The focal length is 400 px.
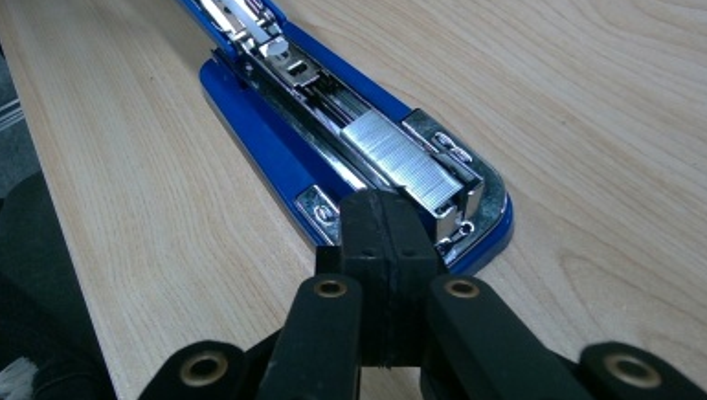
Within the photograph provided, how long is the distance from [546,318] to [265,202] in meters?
0.097

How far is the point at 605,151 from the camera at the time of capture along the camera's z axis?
0.139 metres

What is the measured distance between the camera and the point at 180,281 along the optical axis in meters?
0.133

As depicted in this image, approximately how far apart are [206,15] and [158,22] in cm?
7.6

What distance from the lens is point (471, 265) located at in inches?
4.63

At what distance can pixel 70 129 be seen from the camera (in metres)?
0.173

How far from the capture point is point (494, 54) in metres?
0.165

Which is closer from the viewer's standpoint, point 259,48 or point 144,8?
point 259,48

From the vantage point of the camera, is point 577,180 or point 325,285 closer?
point 325,285

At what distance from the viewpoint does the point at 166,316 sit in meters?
0.128

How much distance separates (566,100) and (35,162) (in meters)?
1.254

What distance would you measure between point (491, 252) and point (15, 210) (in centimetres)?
29.3

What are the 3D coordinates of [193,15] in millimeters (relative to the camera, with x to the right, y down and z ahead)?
(-62, -72, 152)

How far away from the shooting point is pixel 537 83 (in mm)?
156

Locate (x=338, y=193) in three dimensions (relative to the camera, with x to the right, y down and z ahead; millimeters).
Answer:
(-5, -2, 126)

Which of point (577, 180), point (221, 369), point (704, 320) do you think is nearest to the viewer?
point (221, 369)

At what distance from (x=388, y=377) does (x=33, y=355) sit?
0.218 meters

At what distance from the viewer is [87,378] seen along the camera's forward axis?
0.209 meters

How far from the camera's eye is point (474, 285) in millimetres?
71

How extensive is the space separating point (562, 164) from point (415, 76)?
66 mm

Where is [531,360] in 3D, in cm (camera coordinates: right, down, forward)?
(2.4, 2.1, 5.4)

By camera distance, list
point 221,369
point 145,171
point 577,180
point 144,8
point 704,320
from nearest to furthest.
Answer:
point 221,369 < point 704,320 < point 577,180 < point 145,171 < point 144,8

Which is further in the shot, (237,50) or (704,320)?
(237,50)
